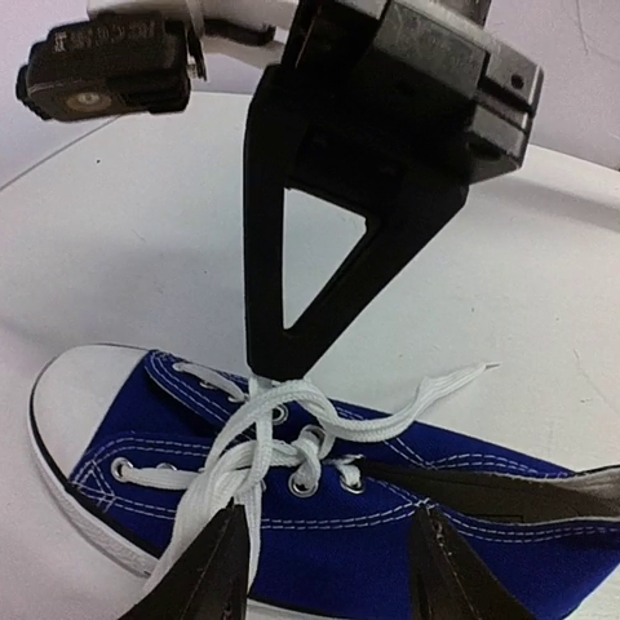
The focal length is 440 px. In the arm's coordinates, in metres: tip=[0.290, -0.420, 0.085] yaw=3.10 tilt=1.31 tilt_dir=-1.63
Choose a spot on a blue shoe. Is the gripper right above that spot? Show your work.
Blue shoe: pixel (125, 420)
Where the gripper would land: (329, 573)
Error right in the image ~ -0.079 m
Error up in the image ~ 0.050 m
Image right, in the arm's axes = (cos(yaw), sin(yaw)) = (cos(3.10), sin(3.10)) = (-0.999, 0.042)
Image up, in the arm's axes = (-sin(yaw), cos(yaw)) = (-0.042, -0.999)
Move = error right * image right + error up * image up = -0.079 * (-0.999, 0.042) + 0.050 * (-0.042, -0.999) = (0.077, -0.053) m
Target = tip + move = (0.290, -0.420) + (0.077, -0.053) = (0.367, -0.473) m
Length of the move = sqrt(0.077**2 + (-0.053)**2) = 0.093 m
Lined up (within 0.02 m)? 0.093 >= 0.02, so no
